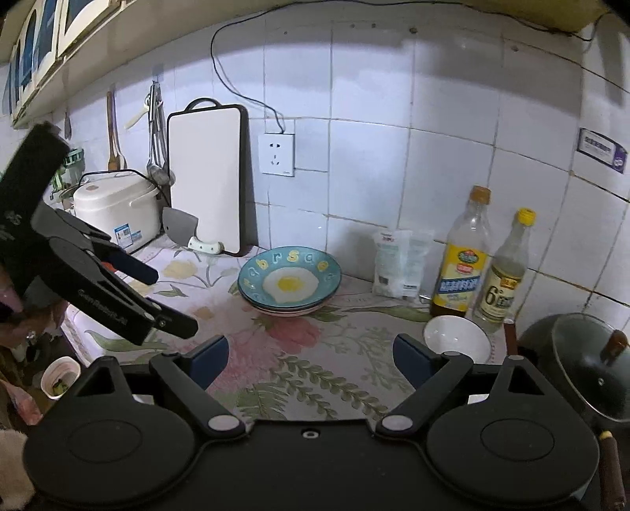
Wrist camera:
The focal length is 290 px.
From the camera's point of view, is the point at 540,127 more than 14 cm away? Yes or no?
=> yes
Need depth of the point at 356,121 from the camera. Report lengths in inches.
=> 19.0 in
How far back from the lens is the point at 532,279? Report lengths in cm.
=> 45.3 cm
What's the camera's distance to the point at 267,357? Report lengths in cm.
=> 46.0 cm
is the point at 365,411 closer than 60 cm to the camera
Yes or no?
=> yes
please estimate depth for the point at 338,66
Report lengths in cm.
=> 43.6 cm
